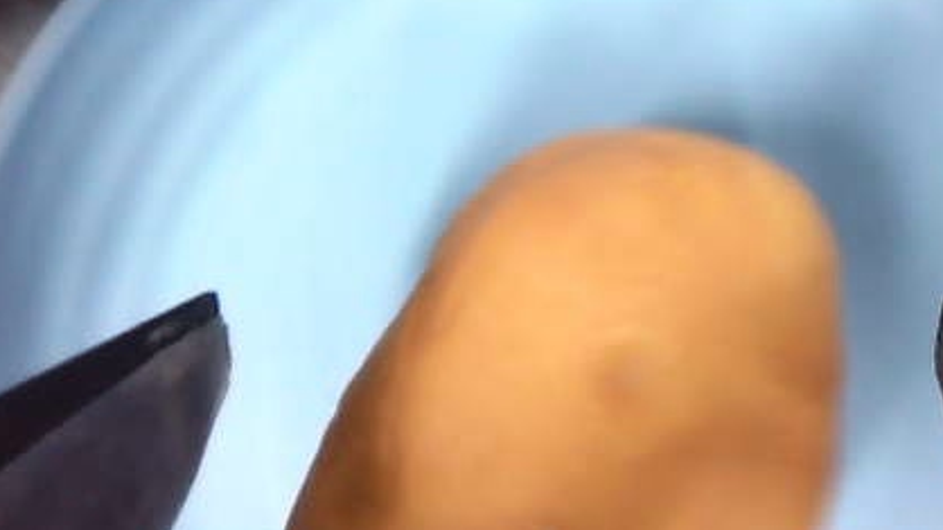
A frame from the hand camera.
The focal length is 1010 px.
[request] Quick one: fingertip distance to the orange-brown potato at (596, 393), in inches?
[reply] 0.9in
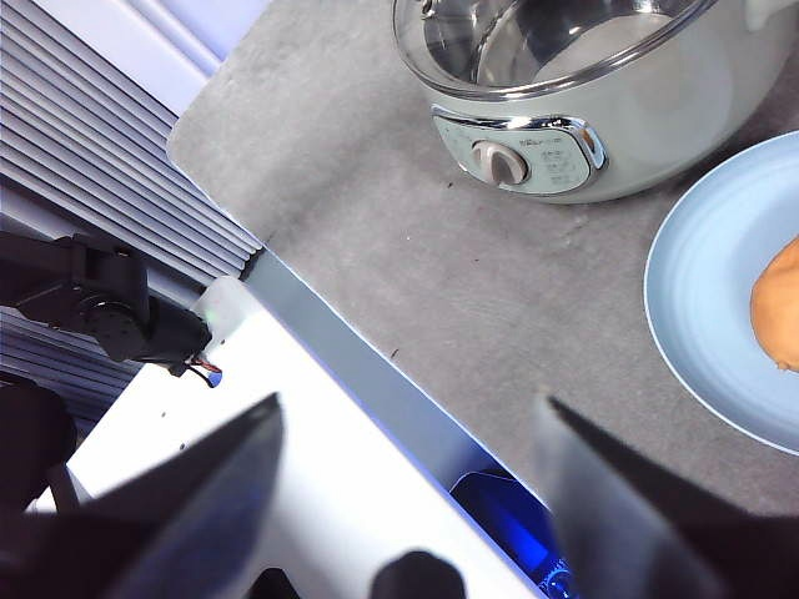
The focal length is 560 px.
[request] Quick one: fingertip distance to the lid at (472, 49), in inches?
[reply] 15.4in
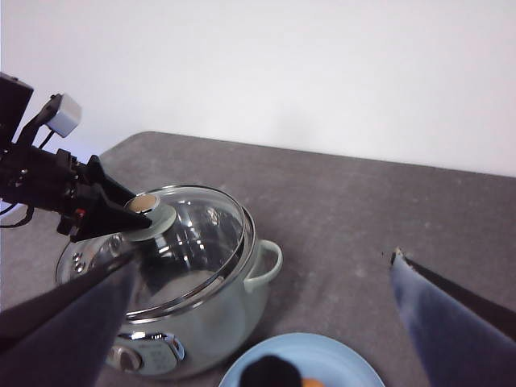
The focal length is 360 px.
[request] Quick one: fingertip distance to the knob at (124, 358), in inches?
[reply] 13.5in
